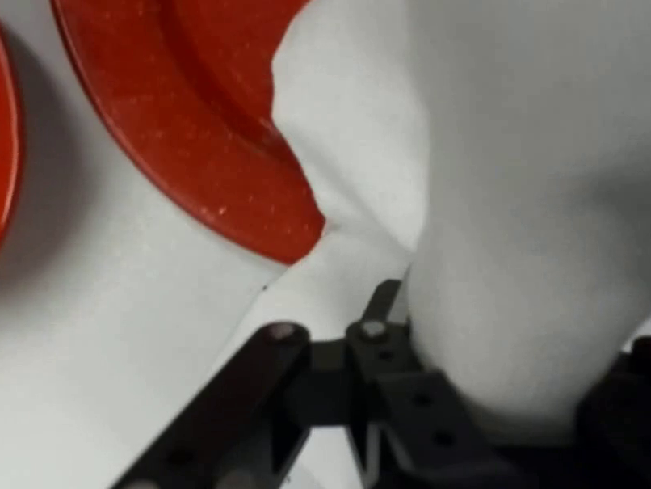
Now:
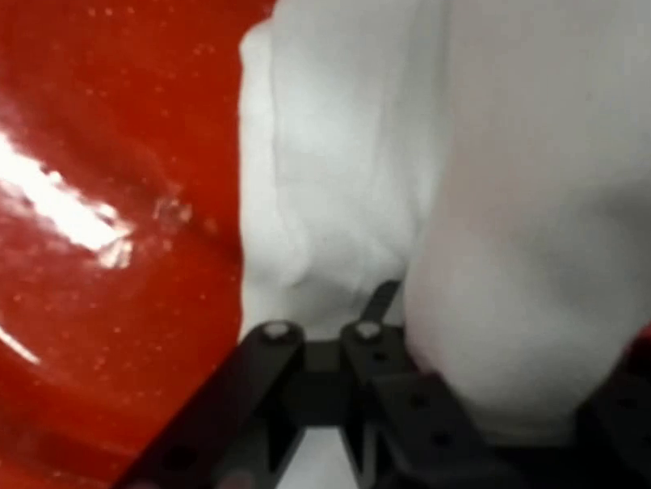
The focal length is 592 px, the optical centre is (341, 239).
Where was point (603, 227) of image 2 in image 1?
moved
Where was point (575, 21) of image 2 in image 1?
out of view
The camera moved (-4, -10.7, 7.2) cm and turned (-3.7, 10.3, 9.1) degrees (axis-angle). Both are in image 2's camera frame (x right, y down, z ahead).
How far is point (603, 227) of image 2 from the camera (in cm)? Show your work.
Same point in image 1: it moved, so can't triangulate
Depth by eye ≈ 9.4 cm
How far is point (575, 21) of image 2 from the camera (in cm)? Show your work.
Same point in image 1: out of view, so can't triangulate
Depth by eye ≈ 9.6 cm
